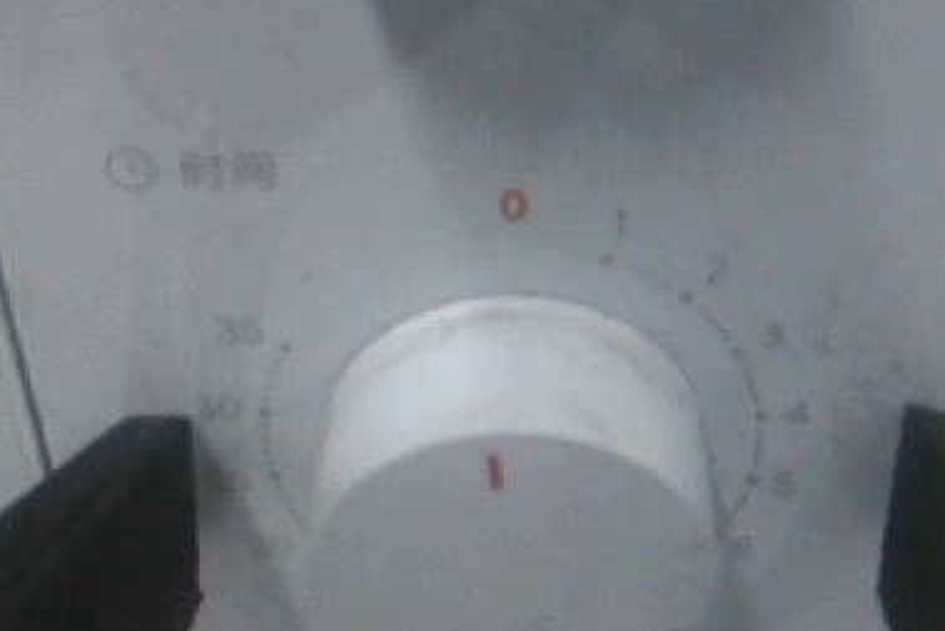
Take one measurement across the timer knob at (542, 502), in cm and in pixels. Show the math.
True span ≈ 3.7 cm
Endpoints: (299, 547), (706, 473)
Apparent span = √((706 - 299)² + (547 - 473)²) = 414 px
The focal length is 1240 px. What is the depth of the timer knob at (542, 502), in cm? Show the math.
Distance = focal length · true span / apparent span = 1240 · 3.7 / 414 = 11.1 cm
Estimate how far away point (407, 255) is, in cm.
11.4
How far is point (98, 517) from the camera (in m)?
0.095
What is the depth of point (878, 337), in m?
0.120
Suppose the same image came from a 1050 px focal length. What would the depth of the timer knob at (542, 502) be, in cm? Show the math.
Distance = focal length · true span / apparent span = 1050 · 3.7 / 414 = 9.4 cm
